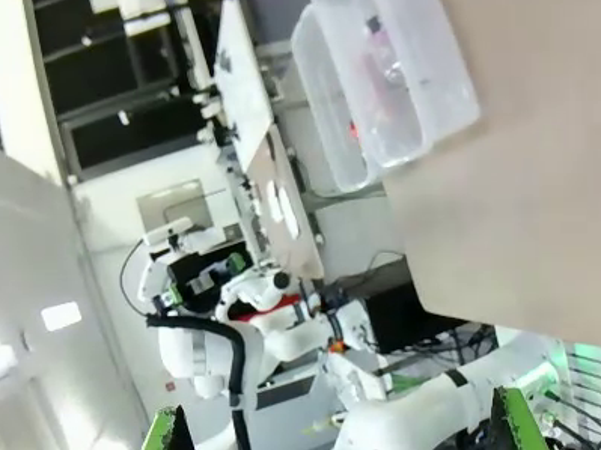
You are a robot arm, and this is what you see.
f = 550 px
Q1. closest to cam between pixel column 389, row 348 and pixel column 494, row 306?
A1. pixel column 494, row 306

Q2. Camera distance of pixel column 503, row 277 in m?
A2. about 0.77 m

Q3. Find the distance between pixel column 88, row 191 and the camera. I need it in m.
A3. about 4.89 m

